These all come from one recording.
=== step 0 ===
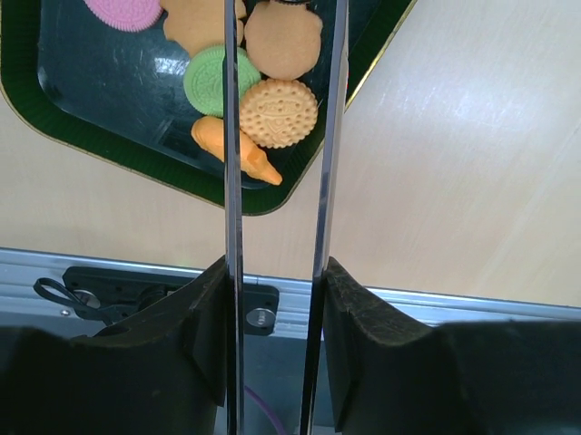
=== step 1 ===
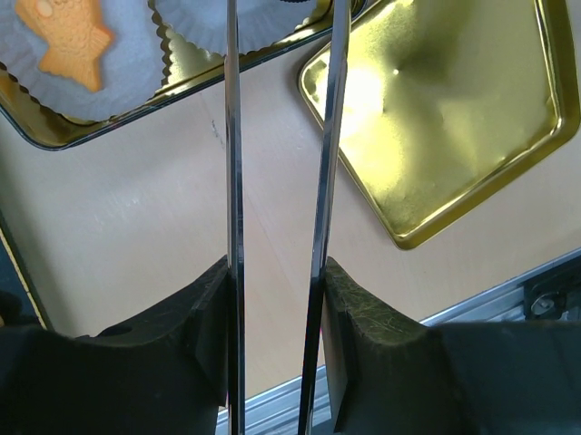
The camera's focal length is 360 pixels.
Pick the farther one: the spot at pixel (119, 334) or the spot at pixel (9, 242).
spot at pixel (9, 242)
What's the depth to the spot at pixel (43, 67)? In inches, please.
6.8
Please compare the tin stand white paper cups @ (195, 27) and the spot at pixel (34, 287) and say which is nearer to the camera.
tin stand white paper cups @ (195, 27)
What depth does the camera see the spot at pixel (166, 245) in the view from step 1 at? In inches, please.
10.1
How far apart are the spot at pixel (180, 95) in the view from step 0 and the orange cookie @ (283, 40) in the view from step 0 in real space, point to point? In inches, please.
3.0
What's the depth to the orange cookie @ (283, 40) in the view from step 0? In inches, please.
7.3
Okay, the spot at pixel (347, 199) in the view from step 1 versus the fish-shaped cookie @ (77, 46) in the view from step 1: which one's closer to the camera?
fish-shaped cookie @ (77, 46) in the view from step 1
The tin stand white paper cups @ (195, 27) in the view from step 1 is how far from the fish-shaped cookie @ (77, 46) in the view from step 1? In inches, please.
2.3
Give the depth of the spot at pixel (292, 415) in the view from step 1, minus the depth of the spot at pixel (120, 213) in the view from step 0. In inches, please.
4.0
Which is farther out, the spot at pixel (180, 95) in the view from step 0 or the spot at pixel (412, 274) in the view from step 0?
spot at pixel (412, 274) in the view from step 0
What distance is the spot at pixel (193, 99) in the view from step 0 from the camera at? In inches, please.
8.0
